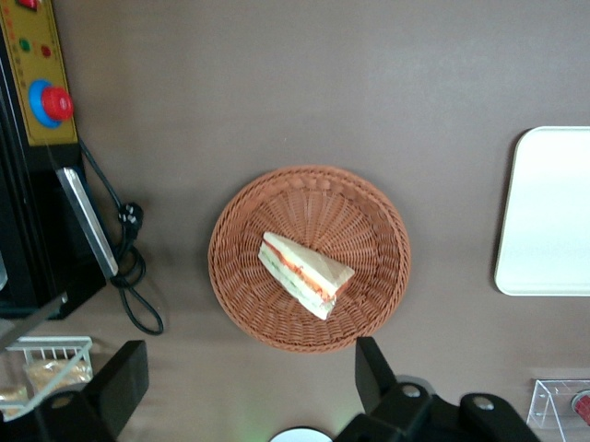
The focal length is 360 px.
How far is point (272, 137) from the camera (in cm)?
52.3
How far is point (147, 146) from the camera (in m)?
0.529
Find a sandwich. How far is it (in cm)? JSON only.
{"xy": [314, 278], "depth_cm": 46.5}
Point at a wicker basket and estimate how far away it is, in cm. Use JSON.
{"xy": [324, 207], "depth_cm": 53.3}
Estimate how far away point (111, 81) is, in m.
0.505
